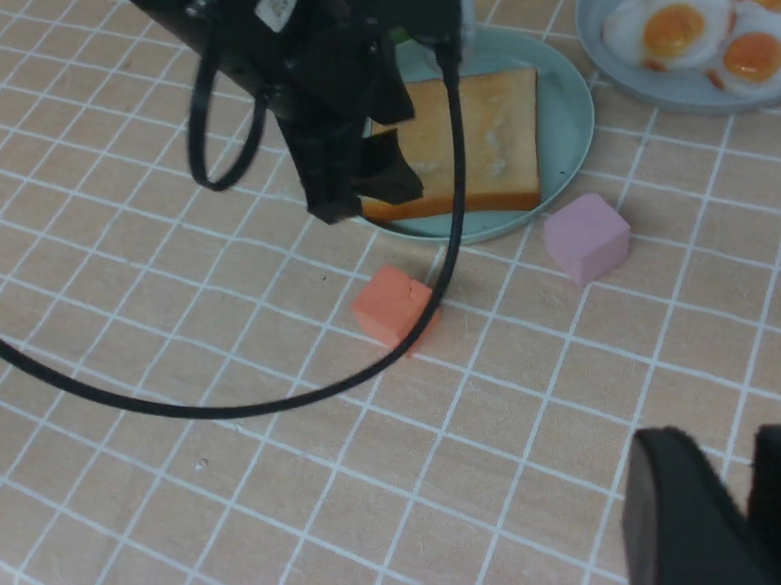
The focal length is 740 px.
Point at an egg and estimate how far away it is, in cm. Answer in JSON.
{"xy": [664, 35], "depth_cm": 51.9}
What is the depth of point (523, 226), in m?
0.479
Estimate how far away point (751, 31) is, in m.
0.510
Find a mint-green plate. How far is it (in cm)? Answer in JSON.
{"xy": [505, 49], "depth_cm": 54.7}
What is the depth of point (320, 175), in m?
0.353
